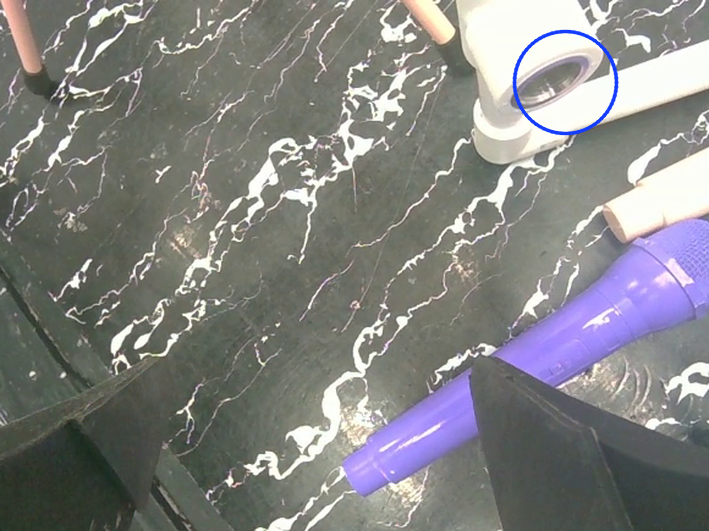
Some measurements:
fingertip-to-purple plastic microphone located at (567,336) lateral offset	12.7 cm to the right
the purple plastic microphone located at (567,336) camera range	27.3 cm
